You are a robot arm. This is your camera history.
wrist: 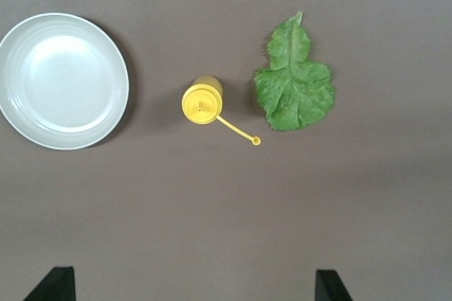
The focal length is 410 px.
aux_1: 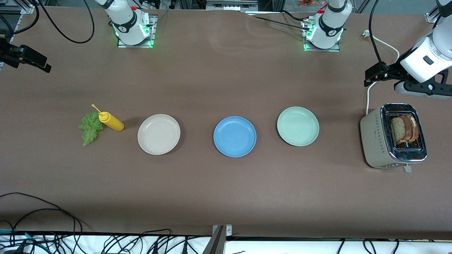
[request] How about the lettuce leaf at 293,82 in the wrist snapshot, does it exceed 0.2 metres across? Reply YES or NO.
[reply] NO
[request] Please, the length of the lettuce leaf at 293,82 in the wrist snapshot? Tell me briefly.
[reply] Approximately 0.143 metres.
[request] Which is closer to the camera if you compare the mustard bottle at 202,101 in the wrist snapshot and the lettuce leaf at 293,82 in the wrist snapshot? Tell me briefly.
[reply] The mustard bottle sits closer.
